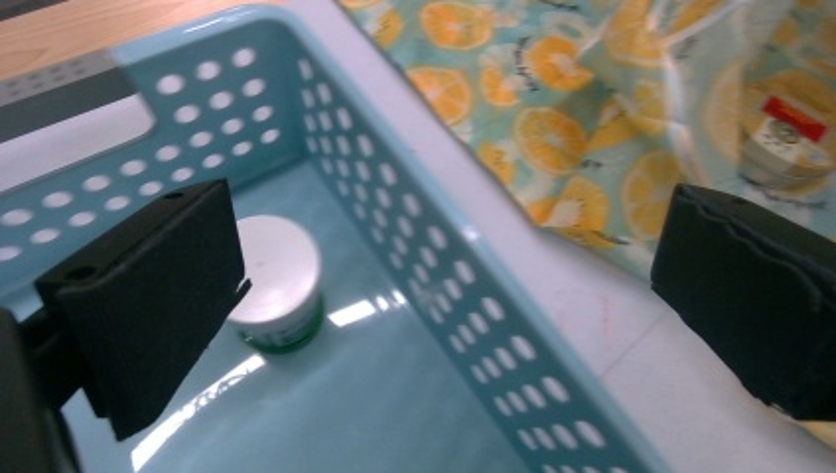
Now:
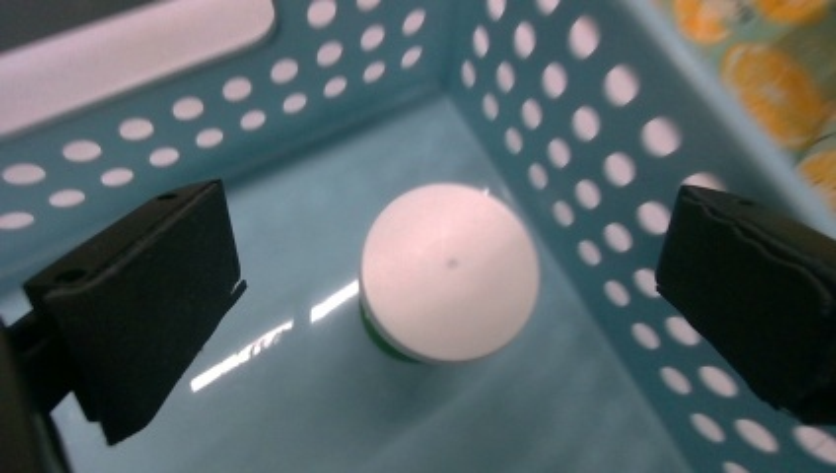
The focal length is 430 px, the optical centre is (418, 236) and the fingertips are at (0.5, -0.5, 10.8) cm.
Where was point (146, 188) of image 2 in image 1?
[70, 243]
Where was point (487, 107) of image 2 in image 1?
[325, 166]
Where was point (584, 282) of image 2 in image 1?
[400, 282]
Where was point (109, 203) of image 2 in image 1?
[40, 257]
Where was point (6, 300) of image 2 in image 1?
out of view
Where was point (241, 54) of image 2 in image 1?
[129, 144]
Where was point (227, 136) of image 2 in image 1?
[131, 202]
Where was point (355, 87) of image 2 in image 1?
[230, 160]
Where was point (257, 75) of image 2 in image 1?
[146, 158]
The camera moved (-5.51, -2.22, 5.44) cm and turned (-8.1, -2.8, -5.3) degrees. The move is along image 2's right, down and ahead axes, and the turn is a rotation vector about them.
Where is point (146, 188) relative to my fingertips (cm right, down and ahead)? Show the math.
Same point in image 1: (70, 243)
Lens distortion: too large to triangulate
Depth by eye ≈ 14.1 cm
Right of the camera = (x - centre x) × depth / focal length = (146 - 418) × 14.1 / 430 = -8.9 cm
Down from the camera = (y - centre y) × depth / focal length = (188 - 236) × 14.1 / 430 = -1.6 cm
From the fingertips = (right, down, depth) - fingertips = (-8.9, -1.6, 14.1) - (0.5, -0.5, 10.8) = (-9.4, -1.1, 3.3) cm
Between the fingers? no
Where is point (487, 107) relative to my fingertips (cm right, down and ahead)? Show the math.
Same point in image 1: (325, 166)
Lens distortion: small
Without the rotation = (325, 166) rotated by (8.1, 2.8, 5.3) degrees = (354, 95)
Disparity in x = 354 - 487 = -133 px
Pixels from centre = 354 - 418 = -64 px
Depth = (focal length × move right - pixels from centre × move ahead) / disparity = (430 × (-5.51) - (-64) × 5.44) / (-133) = (-2369.3 - (-348.16)) / (-133) = -2021.14 / (-133) = 15.2 cm
Right of the camera = (x - centre x) × depth / focal length = (487 - 418) × 15.2 / 430 = 2.4 cm
Down from the camera = (y - centre y) × depth / focal length = (107 - 236) × 15.2 / 430 = -4.6 cm
From the fingertips = (right, down, depth) - fingertips = (2.4, -4.6, 15.2) - (0.5, -0.5, 10.8) = (1.9, -4.1, 4.4) cm
Between the fingers? no
